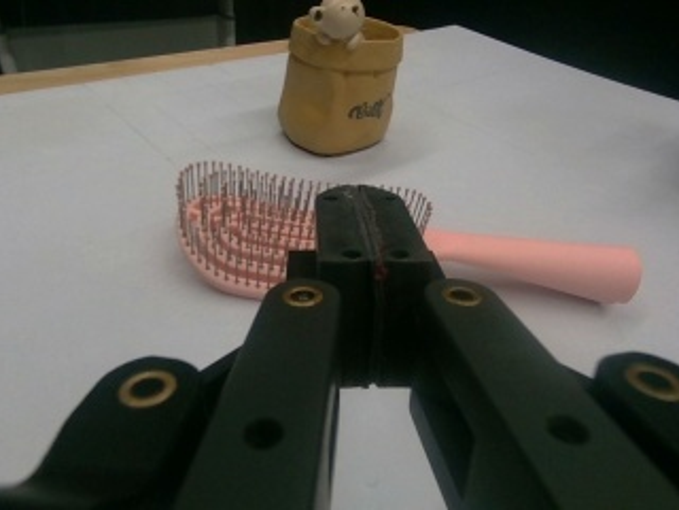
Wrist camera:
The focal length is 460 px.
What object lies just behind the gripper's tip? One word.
Hairbrush
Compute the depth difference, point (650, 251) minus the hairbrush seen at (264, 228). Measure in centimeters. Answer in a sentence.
Relative to the camera, point (650, 251) is deeper than the hairbrush seen at (264, 228) by 5.3cm.
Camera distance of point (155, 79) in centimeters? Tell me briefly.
The image puts point (155, 79) at a depth of 40.3cm.
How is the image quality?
Slightly soft and grainy
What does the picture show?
A black robot gripper is in front of a pink hairbrush on a white surface, with a tan pot with a small animal figure behind it.
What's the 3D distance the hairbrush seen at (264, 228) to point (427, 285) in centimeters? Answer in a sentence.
The distance from the hairbrush seen at (264, 228) to point (427, 285) is 15.8cm.
